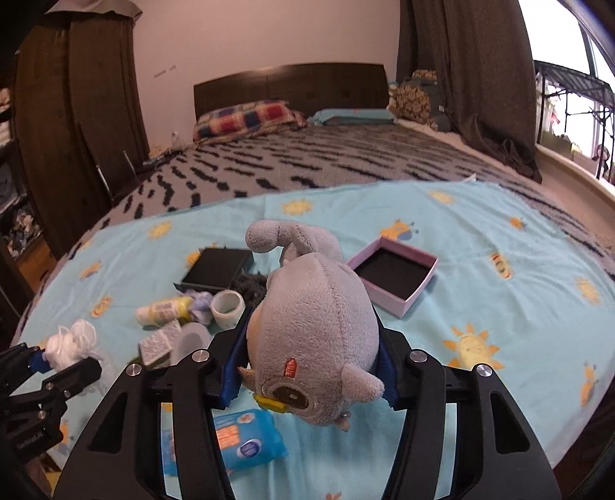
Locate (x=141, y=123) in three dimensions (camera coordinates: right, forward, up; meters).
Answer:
(-1.416, 1.428, 1.112)

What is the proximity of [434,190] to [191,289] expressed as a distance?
474 mm

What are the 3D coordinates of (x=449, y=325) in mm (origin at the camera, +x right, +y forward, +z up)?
(129, 180, -66)

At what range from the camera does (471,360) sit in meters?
0.146

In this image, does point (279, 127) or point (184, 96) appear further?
point (184, 96)

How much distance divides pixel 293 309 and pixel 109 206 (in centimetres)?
166.4

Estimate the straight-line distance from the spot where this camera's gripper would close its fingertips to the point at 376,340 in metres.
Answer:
0.051

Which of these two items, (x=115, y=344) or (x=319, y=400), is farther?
(x=115, y=344)

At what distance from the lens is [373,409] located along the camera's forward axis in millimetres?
137

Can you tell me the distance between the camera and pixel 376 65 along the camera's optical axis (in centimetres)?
134.9

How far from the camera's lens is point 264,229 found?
136 mm

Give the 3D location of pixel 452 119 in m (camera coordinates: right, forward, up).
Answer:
(0.858, 1.038, 0.792)

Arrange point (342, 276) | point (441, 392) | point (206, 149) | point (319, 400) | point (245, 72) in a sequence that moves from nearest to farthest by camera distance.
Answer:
point (441, 392) < point (319, 400) < point (342, 276) < point (206, 149) < point (245, 72)

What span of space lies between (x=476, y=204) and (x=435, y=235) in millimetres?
189

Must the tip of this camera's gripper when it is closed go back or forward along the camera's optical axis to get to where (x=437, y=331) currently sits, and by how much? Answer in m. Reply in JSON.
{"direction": "forward", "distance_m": 0.048}

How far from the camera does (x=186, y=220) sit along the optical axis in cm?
44.3

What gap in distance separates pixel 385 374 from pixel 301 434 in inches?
4.08

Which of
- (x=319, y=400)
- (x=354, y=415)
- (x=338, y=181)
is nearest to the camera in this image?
(x=319, y=400)

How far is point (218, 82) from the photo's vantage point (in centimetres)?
134.2

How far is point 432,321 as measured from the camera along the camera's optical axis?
18.8cm

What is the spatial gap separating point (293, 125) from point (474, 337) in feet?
4.543

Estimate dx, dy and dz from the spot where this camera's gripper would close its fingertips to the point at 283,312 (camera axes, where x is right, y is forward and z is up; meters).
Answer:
(-0.010, -0.046, 0.015)

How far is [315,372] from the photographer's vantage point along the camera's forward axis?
2.89 inches

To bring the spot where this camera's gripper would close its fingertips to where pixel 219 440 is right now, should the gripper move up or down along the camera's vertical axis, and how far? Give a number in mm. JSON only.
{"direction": "down", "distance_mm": 86}

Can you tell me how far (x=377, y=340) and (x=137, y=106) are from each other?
90.62 inches

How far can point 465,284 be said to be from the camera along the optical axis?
21.9cm

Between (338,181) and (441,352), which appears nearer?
(441,352)
